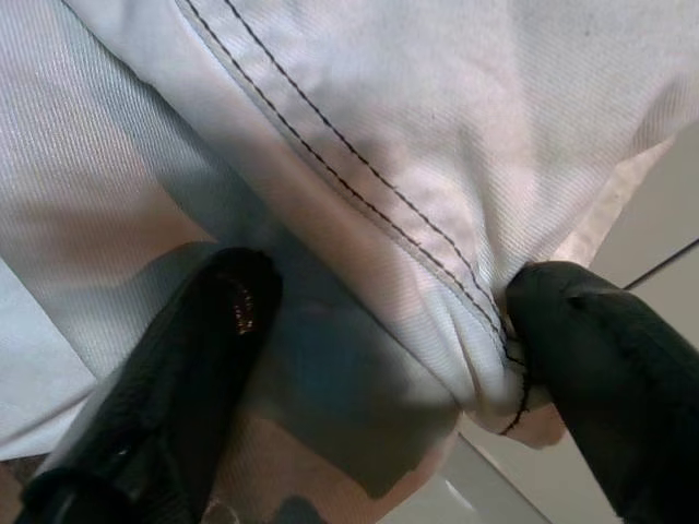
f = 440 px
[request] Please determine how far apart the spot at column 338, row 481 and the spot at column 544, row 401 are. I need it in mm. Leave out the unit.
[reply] 49
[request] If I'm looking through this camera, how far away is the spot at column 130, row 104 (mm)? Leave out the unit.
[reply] 81
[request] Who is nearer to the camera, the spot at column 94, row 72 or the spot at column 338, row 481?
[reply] spot at column 94, row 72
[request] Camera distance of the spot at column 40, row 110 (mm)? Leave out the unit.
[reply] 78
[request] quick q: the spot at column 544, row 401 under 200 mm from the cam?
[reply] Yes.
